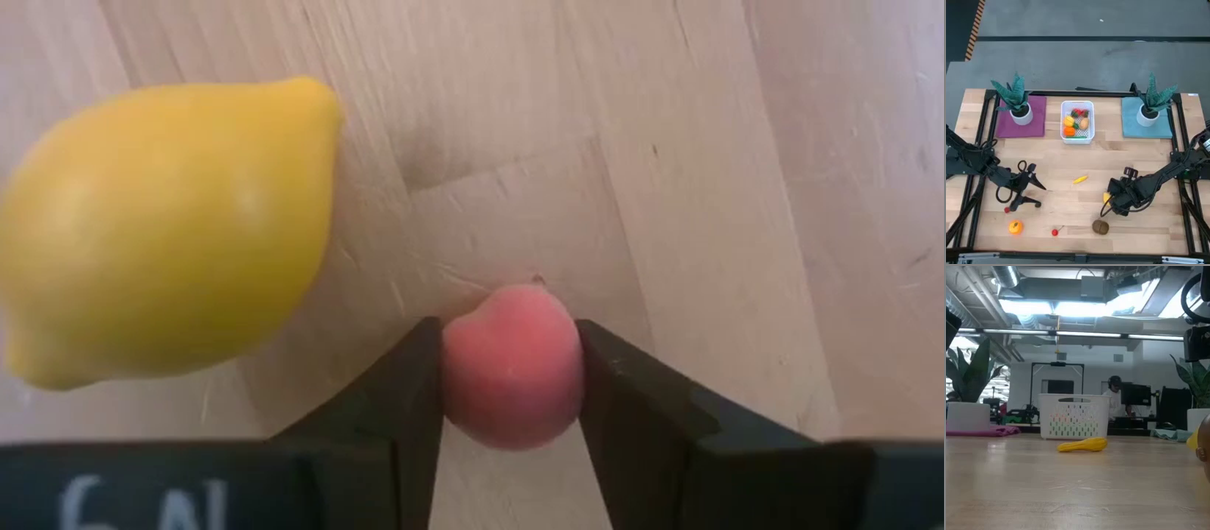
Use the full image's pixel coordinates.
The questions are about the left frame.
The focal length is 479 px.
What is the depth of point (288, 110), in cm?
7.9
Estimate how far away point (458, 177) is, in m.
0.113
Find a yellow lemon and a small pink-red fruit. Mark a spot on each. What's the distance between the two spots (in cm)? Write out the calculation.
Yellow lemon: at (167, 228), depth ≈ 6.6 cm
Small pink-red fruit: at (512, 365), depth ≈ 9.2 cm
Difference in the image plane ≈ 5.6 cm
Depth difference = 9.2 - 6.6 = 2.6 cm
Total distance = sqrt(difference in the image plane^2 + depth difference^2) = sqrt(5.6^2 + 2.6^2) = 6.2 cm
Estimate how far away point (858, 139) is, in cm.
13.1
